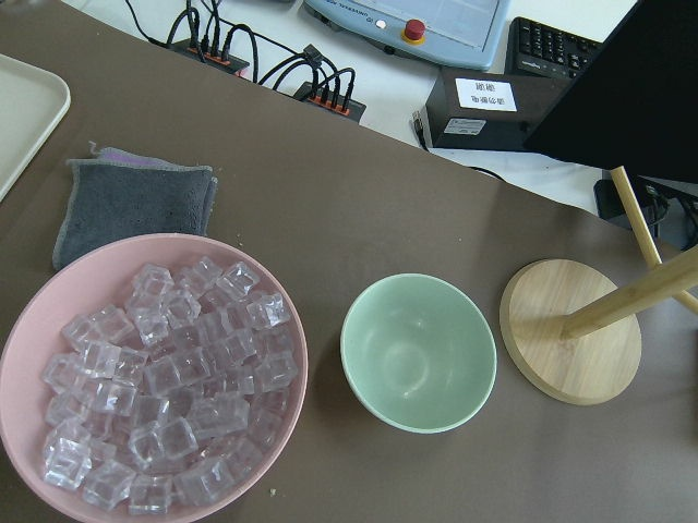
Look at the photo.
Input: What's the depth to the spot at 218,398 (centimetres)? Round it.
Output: About 37 cm.
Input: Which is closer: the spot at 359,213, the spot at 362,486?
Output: The spot at 362,486, I think.
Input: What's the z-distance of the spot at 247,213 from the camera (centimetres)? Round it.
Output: The depth is 50 cm.
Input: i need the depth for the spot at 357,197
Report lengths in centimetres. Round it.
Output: Somewhere near 53 cm.
